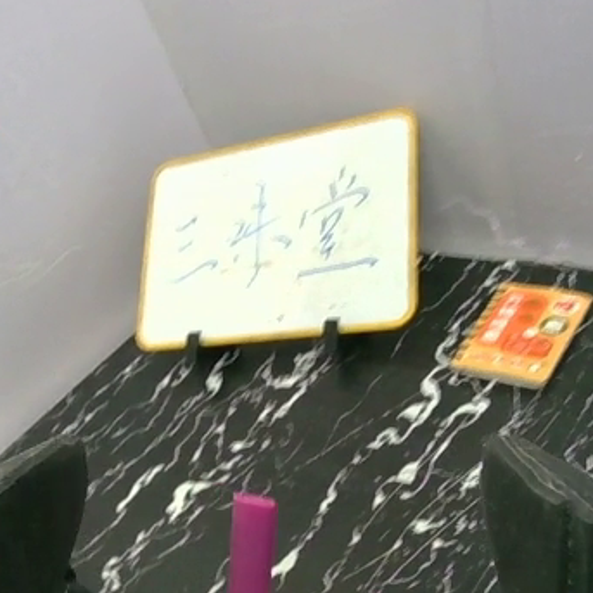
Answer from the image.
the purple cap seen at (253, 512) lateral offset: 0.010 metres left
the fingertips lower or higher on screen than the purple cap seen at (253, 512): higher
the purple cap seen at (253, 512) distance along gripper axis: 0.008 metres
